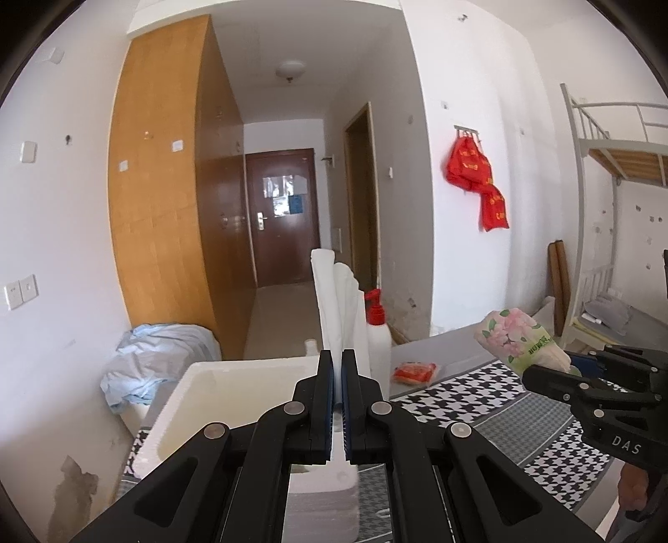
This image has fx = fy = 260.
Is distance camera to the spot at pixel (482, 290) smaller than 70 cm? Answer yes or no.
no
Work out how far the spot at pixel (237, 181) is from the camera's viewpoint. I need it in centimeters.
Looks like 263.1 cm.
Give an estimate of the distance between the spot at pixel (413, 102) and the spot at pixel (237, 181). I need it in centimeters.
That's roughly 214.3 cm.
